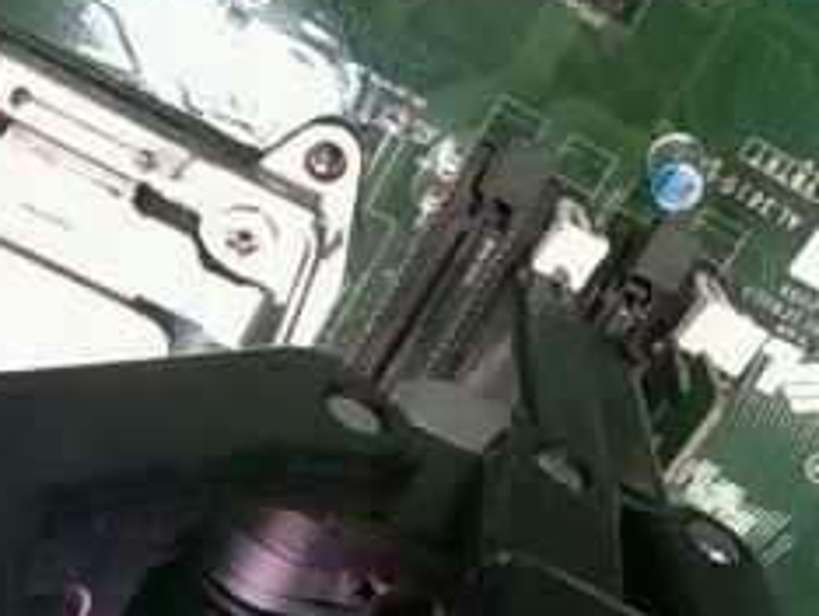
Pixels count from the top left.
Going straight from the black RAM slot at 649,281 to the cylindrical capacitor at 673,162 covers 1.9 cm.
